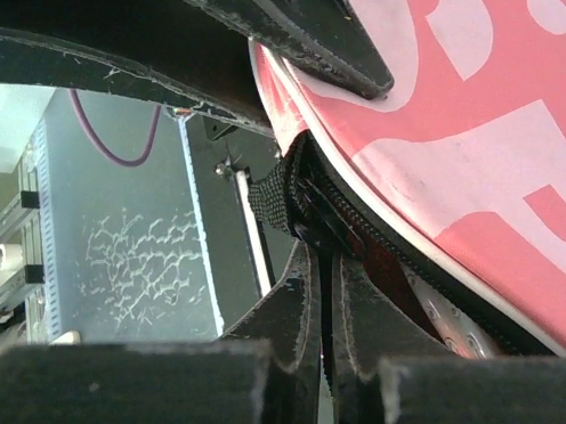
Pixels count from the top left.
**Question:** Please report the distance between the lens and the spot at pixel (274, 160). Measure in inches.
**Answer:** 17.8 in

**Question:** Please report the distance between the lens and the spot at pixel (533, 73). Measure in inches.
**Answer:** 6.9 in

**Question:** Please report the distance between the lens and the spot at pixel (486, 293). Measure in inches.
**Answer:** 5.0 in

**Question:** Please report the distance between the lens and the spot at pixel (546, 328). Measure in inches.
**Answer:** 5.1 in

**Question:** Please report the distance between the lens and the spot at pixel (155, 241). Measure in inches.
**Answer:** 22.4 in

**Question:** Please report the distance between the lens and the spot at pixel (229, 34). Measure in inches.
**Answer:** 5.7 in

